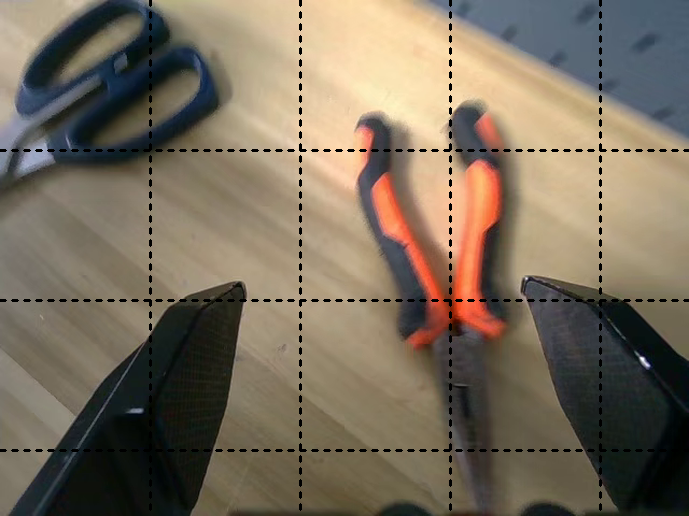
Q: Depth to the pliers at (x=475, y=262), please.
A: approx. 150 millimeters
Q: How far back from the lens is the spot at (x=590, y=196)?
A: approx. 170 millimeters
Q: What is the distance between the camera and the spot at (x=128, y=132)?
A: approx. 184 millimeters
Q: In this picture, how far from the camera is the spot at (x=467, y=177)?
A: approx. 162 millimeters
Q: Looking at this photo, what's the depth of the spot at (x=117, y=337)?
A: approx. 164 millimeters
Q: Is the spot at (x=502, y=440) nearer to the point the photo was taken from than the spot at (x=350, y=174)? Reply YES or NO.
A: YES
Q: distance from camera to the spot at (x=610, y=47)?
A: approx. 162 millimeters
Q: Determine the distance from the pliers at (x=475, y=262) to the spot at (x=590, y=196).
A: approx. 63 millimeters
